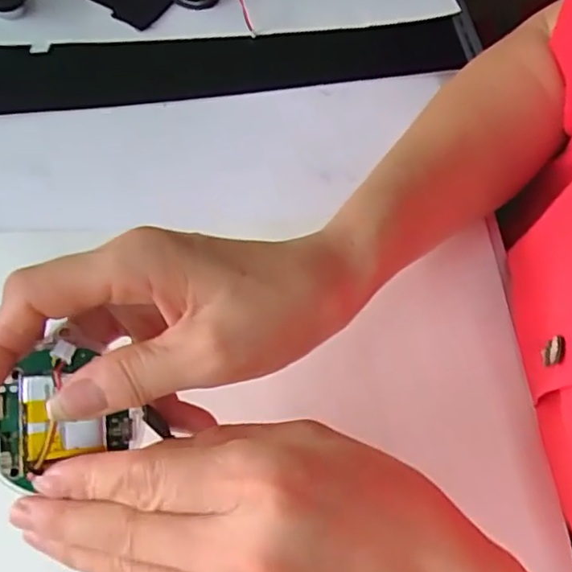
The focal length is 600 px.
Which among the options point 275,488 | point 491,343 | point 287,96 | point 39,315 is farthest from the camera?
point 287,96

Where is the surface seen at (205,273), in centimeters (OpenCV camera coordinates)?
(-2.8, -0.5, 20.9)

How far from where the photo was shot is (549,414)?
0.884ft

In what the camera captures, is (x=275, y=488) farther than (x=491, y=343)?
No

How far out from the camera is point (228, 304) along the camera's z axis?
208 mm

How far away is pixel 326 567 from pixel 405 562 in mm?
29

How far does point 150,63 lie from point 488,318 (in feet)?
0.888

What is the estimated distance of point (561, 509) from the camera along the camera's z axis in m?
0.293

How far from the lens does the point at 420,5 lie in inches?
18.93

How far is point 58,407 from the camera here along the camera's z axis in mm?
212

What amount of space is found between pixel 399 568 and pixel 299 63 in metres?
0.324

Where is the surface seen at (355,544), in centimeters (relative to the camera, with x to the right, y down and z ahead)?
(2.2, 8.1, 18.9)

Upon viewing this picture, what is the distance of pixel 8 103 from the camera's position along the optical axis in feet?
1.170

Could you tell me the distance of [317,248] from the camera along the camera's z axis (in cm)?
23.7

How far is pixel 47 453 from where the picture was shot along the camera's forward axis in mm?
216

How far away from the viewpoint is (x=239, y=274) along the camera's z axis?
21.2cm

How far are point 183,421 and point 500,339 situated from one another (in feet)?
0.598

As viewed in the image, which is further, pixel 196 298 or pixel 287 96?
pixel 287 96

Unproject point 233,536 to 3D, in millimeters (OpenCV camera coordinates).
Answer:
(-16, 76, 182)

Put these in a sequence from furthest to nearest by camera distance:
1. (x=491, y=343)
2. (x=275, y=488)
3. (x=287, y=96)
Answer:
(x=287, y=96) > (x=491, y=343) > (x=275, y=488)

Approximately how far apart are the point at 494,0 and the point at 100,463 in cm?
67.7

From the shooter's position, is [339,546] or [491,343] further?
[491,343]

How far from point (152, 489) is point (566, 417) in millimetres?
165
